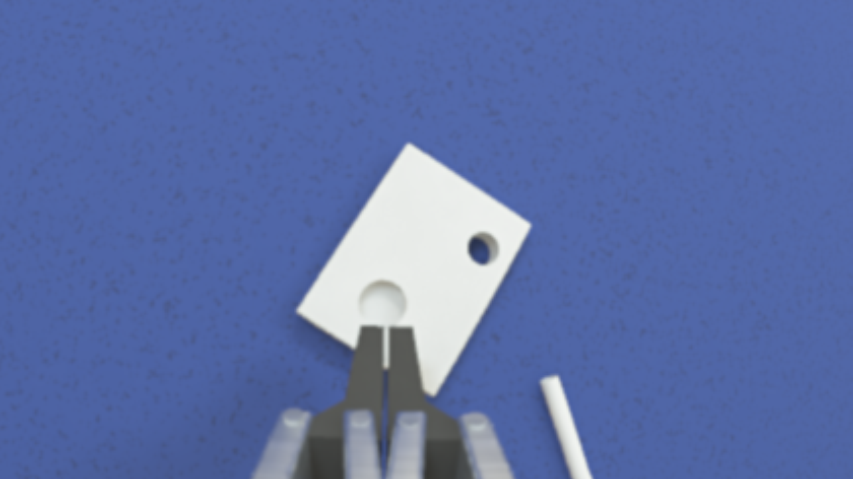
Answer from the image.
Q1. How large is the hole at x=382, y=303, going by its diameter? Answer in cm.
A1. 1.7

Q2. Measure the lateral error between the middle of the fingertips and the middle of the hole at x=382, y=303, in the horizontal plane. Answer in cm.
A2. 1.7

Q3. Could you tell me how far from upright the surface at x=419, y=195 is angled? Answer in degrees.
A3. 90

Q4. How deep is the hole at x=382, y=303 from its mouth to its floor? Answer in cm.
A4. 0.6

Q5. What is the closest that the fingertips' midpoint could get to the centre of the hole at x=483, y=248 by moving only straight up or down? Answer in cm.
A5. 5.4

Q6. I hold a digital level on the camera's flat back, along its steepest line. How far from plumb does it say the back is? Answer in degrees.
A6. 73

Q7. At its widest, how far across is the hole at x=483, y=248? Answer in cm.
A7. 1.3

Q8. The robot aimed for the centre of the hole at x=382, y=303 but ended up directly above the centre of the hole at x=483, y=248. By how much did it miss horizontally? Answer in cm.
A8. 4.2

